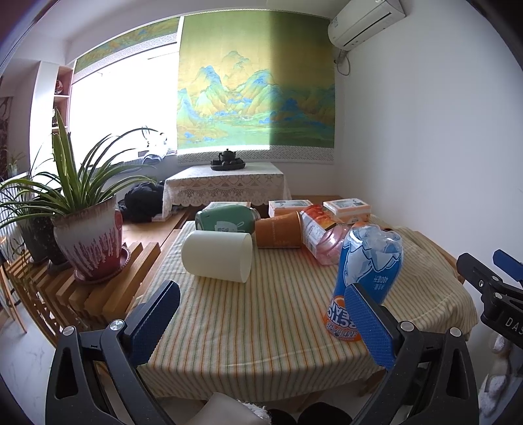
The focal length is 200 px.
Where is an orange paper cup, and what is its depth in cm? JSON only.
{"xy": [278, 229], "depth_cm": 36.0}
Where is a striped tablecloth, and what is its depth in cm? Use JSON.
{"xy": [248, 320], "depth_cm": 22.3}
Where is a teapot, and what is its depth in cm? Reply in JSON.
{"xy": [227, 157], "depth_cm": 130.0}
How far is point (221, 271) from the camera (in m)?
0.266
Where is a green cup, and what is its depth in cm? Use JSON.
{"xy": [226, 222], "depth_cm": 36.0}
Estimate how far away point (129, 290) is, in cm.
29.1
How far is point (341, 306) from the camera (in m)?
0.184
